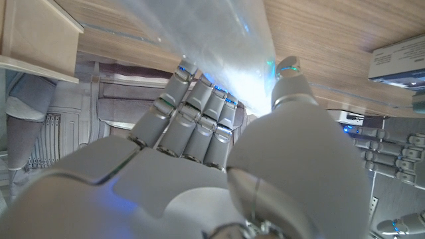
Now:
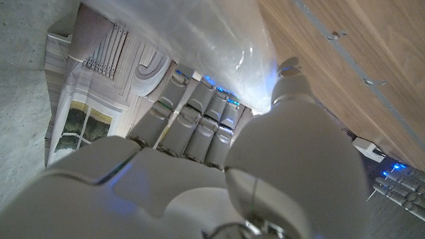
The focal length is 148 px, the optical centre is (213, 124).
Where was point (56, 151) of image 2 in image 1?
out of view
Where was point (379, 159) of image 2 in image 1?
[358, 122]
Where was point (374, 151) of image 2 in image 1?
[348, 117]
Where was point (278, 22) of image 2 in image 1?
[172, 59]
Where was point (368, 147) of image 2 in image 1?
[339, 115]
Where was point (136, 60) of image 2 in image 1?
[75, 142]
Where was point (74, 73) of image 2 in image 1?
[14, 182]
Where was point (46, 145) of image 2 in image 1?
out of view
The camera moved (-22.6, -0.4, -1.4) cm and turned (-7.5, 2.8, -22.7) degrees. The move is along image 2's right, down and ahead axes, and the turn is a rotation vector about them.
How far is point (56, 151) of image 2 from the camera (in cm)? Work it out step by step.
Match in image 1: out of view, so can't triangulate
Depth by eye ≈ 51.7 cm
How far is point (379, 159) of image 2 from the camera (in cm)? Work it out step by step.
Match in image 1: (358, 122)
Lens distortion: small
With the camera's turn undone = (358, 122) rotated by (7.5, -2.8, 22.7) degrees = (337, 155)
Disparity in x = 337 − 379 = -42 px
Pixels from centre = 337 − 213 = 124 px
Depth = (focal length × move right − pixels from centre × move ahead) ÷ disparity = (148 × (-22.6) − 124 × (-1.4)) ÷ (-42) = (-3344.8 − (-173.6)) ÷ (-42) = -3171.2 ÷ (-42) = 75.5 cm
